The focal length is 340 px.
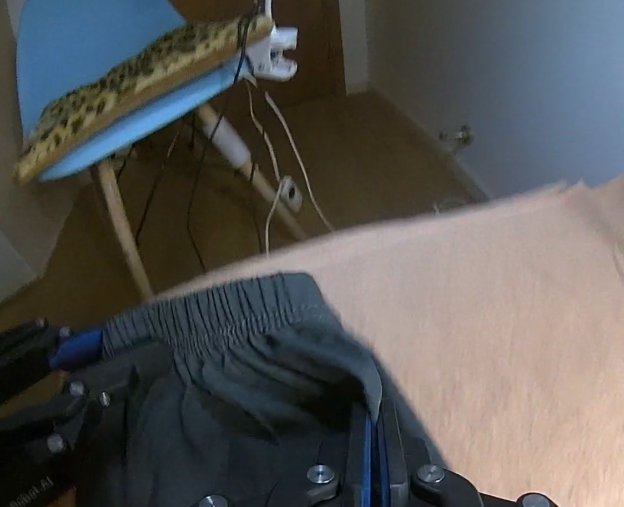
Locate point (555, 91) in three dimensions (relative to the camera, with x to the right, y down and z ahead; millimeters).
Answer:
(360, -277, 395)

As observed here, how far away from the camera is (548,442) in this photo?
109 millimetres

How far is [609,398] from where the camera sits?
11.2 centimetres

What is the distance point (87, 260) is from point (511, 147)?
111.1 cm

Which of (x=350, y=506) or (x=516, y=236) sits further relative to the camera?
(x=516, y=236)

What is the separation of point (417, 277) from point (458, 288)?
0.02 metres

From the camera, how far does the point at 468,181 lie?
720 mm

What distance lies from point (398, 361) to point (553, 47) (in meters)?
0.54

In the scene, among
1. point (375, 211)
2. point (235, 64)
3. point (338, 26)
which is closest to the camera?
point (235, 64)

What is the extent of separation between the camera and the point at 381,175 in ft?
2.60

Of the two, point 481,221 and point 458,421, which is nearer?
point 458,421

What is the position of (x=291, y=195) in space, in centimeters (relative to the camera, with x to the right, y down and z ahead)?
(-4.3, -11.7, 68.8)

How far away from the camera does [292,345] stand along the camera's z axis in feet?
0.51

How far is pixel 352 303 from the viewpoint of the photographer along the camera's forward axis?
0.600ft

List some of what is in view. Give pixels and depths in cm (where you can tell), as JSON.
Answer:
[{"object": "blue chair", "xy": [101, 31]}, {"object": "waistband", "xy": [229, 314], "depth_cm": 17.4}]

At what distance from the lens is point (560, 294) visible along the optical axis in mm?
161

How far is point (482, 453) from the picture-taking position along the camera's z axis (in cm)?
11.6

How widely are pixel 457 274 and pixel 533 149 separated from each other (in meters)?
0.48
